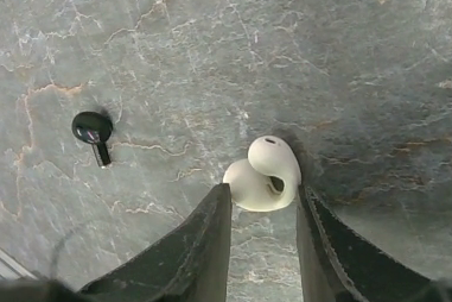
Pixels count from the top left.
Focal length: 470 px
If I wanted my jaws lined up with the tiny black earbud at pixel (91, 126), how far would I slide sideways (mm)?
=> 82 millimetres to the left
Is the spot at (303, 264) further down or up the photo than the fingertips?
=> Down
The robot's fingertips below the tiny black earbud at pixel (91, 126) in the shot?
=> Yes
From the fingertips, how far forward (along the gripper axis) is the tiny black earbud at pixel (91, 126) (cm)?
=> Approximately 6.2 centimetres
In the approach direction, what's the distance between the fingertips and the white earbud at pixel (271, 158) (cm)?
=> Approximately 0.7 centimetres
